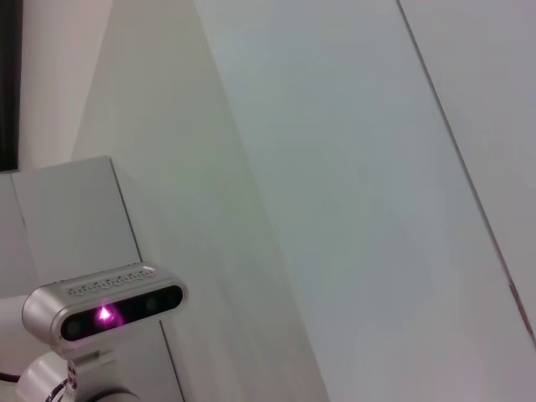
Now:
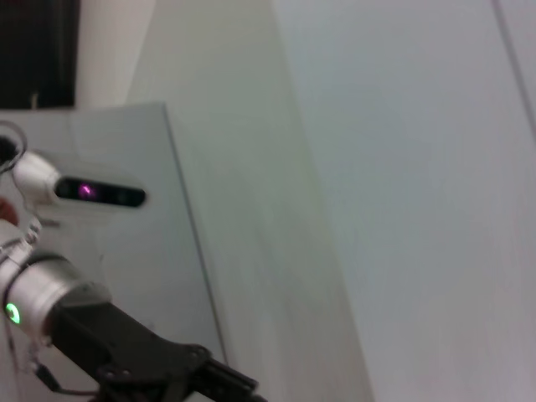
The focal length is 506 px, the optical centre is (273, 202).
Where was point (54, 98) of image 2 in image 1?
out of view
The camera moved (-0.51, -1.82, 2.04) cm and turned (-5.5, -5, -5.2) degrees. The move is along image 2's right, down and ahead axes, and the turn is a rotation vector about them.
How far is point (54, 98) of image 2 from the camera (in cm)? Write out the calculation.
Same point in image 1: out of view, so can't triangulate
Estimated depth ≈ 192.0 cm
